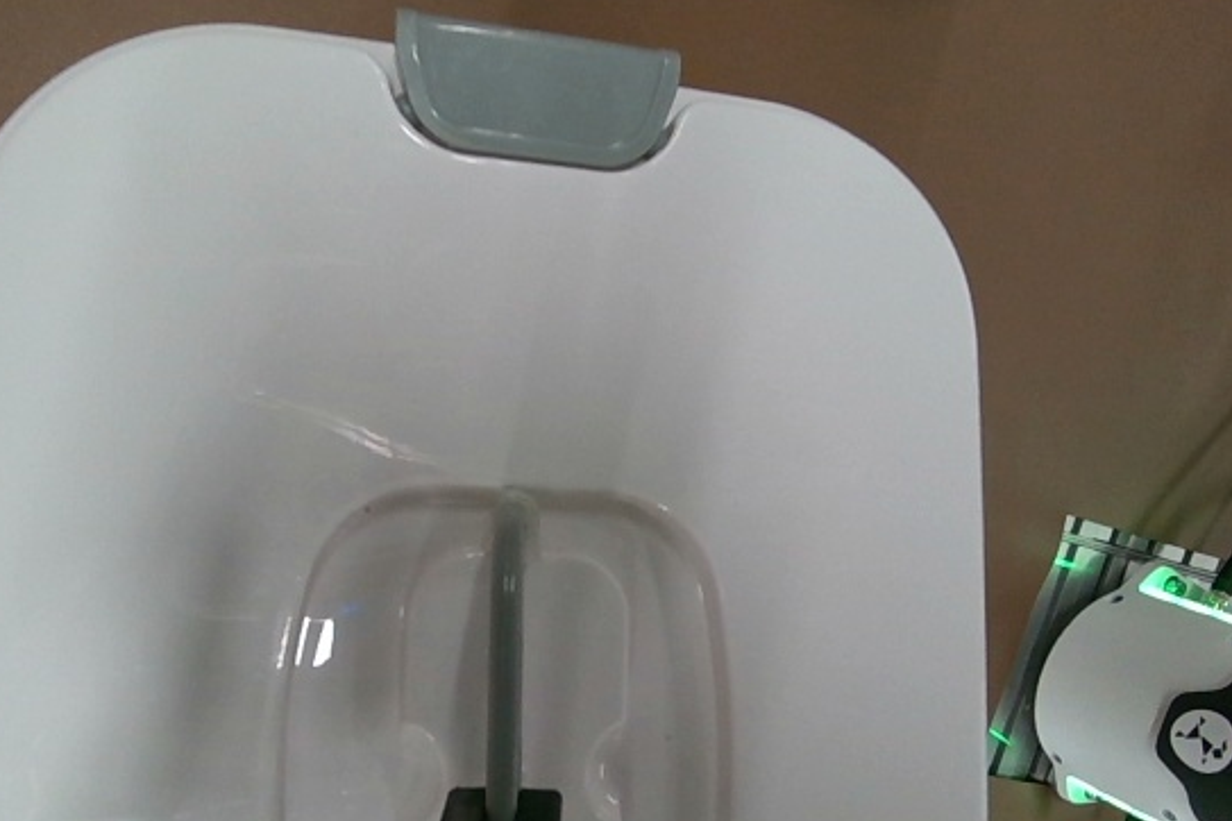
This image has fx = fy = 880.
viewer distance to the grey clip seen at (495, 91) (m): 0.175
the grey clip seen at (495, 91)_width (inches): 0.9
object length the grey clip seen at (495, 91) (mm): 54
